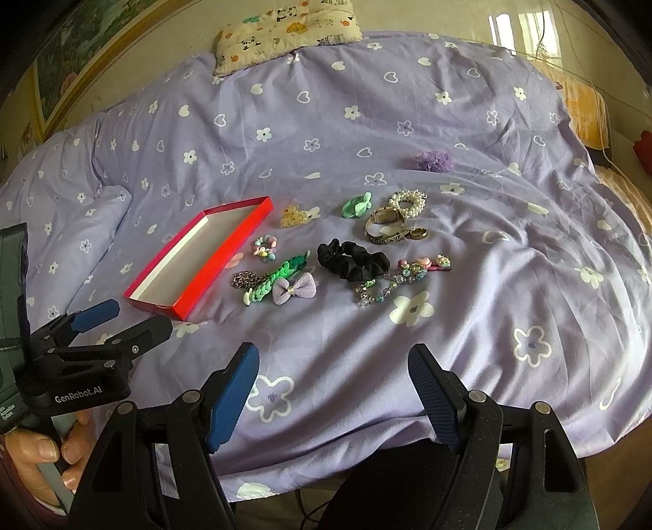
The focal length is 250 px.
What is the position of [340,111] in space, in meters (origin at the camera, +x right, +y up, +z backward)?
(0.024, 0.442, -0.553)

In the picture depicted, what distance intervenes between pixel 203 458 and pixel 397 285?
0.739ft

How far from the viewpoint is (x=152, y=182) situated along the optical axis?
2.100 ft

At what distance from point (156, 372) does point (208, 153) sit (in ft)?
2.080

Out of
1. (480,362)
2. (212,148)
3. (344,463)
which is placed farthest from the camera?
(212,148)

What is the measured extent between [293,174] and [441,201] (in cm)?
34.2

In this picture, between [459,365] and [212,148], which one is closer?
[459,365]

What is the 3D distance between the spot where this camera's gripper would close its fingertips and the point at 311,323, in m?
0.102

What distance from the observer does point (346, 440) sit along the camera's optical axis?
151mm

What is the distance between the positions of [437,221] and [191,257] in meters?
0.433

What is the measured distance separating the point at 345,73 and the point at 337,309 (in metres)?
0.621

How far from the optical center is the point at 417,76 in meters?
0.463

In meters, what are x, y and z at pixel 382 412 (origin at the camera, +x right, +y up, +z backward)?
(0.037, -0.095, -0.160)

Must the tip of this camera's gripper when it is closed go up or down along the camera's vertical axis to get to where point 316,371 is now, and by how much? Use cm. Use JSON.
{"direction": "down", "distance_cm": 3.8}

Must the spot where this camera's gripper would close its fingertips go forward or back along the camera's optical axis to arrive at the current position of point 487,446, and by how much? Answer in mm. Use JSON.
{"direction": "back", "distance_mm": 81}

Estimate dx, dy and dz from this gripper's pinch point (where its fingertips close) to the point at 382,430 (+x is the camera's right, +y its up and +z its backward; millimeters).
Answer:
(34, -68, -21)

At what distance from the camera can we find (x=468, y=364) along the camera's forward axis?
0.170 meters

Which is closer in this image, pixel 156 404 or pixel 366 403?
pixel 366 403

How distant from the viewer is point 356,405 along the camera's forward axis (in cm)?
16.5

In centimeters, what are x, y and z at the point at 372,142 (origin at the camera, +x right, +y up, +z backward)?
(10.2, 33.9, -54.9)

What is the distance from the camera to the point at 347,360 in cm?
19.5

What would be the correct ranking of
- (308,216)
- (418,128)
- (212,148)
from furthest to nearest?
(212,148)
(418,128)
(308,216)

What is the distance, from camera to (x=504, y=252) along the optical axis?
8.83 inches

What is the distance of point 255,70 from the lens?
0.517 m

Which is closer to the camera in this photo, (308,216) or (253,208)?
(308,216)

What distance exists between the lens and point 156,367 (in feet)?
0.680

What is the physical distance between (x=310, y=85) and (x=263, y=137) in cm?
19.8
